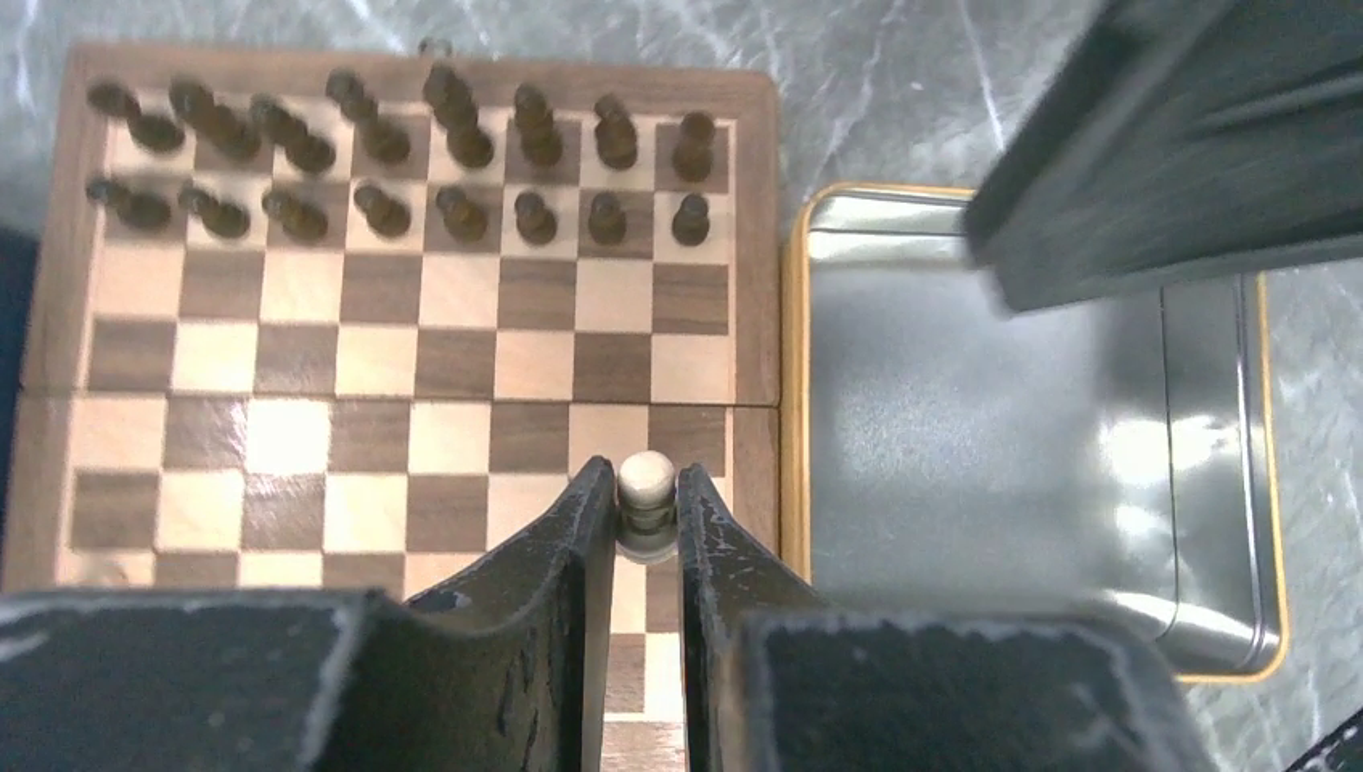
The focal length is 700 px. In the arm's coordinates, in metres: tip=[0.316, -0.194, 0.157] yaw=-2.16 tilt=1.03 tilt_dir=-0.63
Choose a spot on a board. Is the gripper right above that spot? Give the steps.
Board: at (314, 410)
Going straight down, the gripper lands at: (651, 472)
Offset right in the picture ≈ -0.126 m
Offset up in the picture ≈ 0.025 m
Picture right, in the arm's axes = (cos(yaw), sin(yaw)) = (cos(-2.16), sin(-2.16)) = (-0.556, -0.831)
Picture up, in the arm's axes = (-sin(yaw), cos(yaw)) = (0.831, -0.556)
Move = offset right × picture right + offset up × picture up = -0.126 × (-0.556, -0.831) + 0.025 × (0.831, -0.556) = (0.091, 0.091) m
New position = tip + move = (0.316, -0.194) + (0.091, 0.091) = (0.407, -0.103) m
Length of the move = √(0.091² + 0.091²) = 0.129 m
Lined up (within 0.02 m)? 0.129 ≥ 0.02, so no
